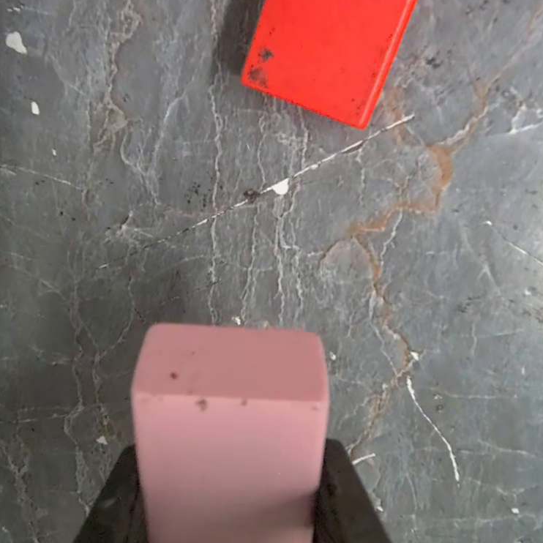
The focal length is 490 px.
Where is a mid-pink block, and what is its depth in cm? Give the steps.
Location: (226, 387)
Opposite edges: (139, 475), (318, 483)
Apparent span = √((318 - 139)² + (483 - 475)²) = 179 px
True span ≈ 2.9 cm
Depth = focal length · true span / apparent span = 490 · 2.9 / 179 = 7.9 cm
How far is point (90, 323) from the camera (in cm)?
14.4
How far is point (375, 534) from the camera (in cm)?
6.8
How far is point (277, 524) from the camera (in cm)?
8.2
